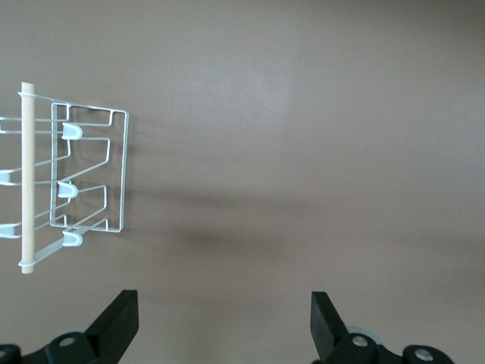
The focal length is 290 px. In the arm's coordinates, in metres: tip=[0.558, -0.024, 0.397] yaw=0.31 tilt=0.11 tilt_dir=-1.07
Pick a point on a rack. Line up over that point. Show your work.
Rack: pixel (68, 127)
Where the gripper would land: (234, 176)
Offset right in the image: about -0.210 m
Offset up in the image: about 0.097 m
Image right, in the arm's axes = (cos(yaw), sin(yaw)) = (cos(0.31), sin(0.31)) = (0.952, 0.305)
Image up, in the arm's axes = (-sin(yaw), cos(yaw)) = (-0.305, 0.952)
Move = offset right * image right + offset up * image up = -0.210 * (0.952, 0.305) + 0.097 * (-0.305, 0.952) = (-0.230, 0.028) m
New position = tip + move = (0.558, -0.024) + (-0.230, 0.028) = (0.328, 0.004) m
Distance to move = sqrt((-0.230)^2 + 0.028^2) = 0.232 m
Lined up already (within 0.02 m)? 0.232 >= 0.02, so no
